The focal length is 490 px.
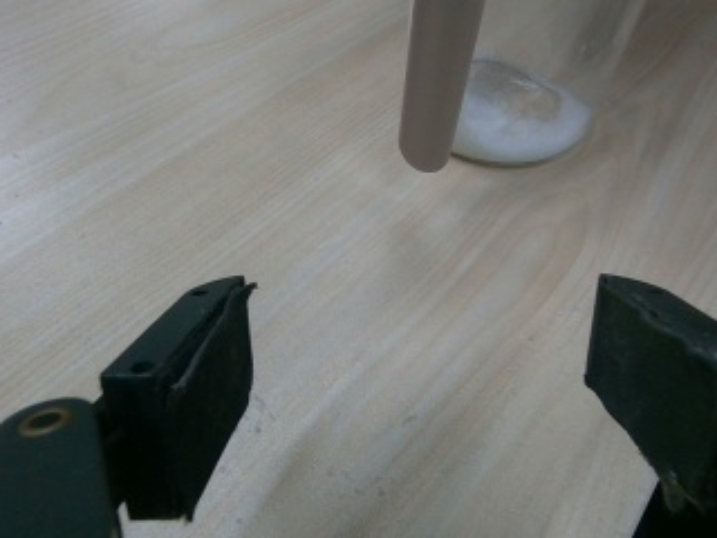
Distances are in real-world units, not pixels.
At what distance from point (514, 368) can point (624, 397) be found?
0.053m

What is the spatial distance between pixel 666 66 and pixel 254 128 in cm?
19.9

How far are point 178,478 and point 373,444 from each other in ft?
0.219

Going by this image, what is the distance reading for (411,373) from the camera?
0.449ft

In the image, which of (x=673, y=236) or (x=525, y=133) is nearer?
(x=673, y=236)

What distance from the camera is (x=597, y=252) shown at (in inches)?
6.37

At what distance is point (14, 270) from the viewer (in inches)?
6.22

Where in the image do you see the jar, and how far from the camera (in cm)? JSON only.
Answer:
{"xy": [520, 108], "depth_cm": 20.7}

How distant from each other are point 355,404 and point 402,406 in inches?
0.50

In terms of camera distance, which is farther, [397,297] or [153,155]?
[153,155]

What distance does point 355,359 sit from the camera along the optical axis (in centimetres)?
13.9

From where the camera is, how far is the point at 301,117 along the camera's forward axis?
203 mm

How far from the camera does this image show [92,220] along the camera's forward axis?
170mm

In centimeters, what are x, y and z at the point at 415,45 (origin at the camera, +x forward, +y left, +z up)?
(12.7, -1.5, 5.9)

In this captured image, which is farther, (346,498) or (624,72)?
(624,72)

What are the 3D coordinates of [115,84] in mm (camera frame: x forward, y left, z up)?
(215, 105, 80)

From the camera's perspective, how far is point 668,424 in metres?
0.073

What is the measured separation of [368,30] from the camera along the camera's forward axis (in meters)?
0.243
